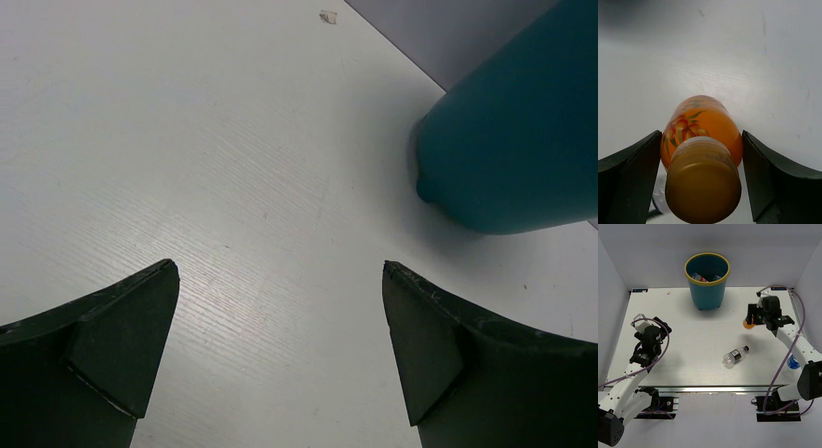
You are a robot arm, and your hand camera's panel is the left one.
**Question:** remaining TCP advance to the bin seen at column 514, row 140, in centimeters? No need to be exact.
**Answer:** 20

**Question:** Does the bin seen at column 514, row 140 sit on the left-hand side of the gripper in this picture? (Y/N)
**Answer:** N

